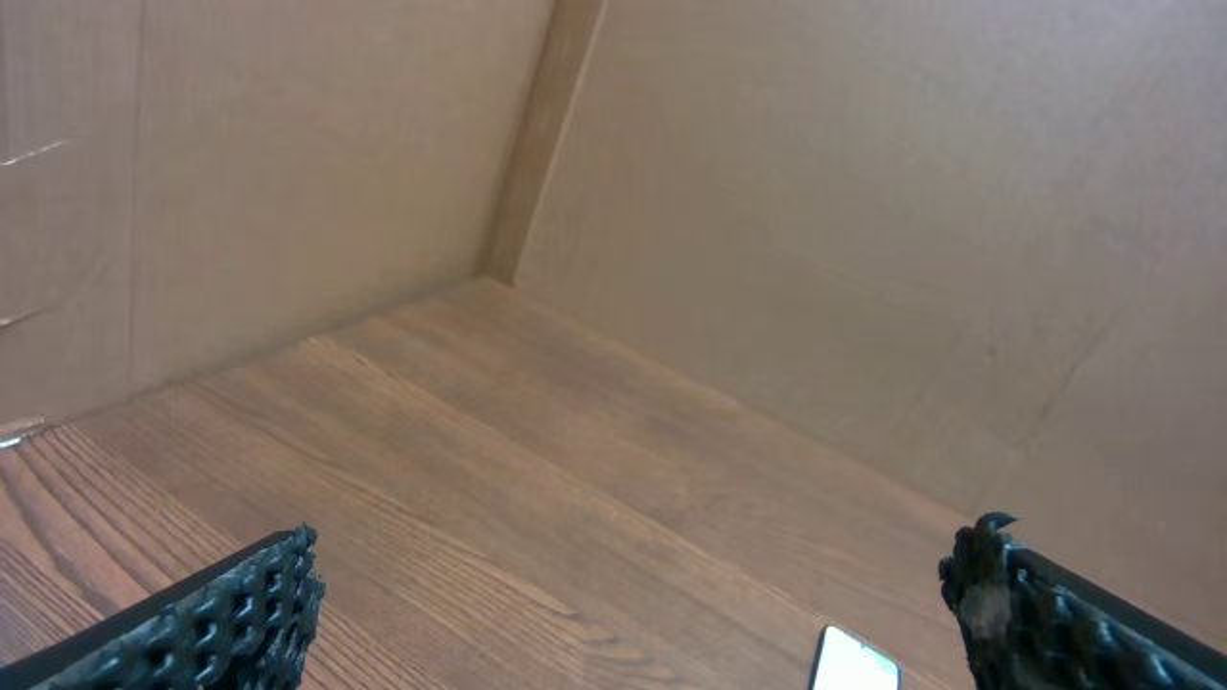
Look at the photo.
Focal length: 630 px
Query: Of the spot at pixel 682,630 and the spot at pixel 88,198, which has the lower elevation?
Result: The spot at pixel 682,630.
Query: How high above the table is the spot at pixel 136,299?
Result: Around 10.3 cm.
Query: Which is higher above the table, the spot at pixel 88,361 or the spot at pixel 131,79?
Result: The spot at pixel 131,79.
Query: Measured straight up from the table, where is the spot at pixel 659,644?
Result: Around 0.0 cm.
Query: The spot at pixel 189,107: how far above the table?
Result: Around 27.1 cm.
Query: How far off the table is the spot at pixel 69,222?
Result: Around 18.1 cm.
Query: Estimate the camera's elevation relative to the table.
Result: Around 43.6 cm.
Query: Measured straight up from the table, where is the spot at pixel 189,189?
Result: Around 20.0 cm.
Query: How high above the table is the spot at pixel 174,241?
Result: Around 15.1 cm.
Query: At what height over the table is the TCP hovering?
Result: Around 36.7 cm.
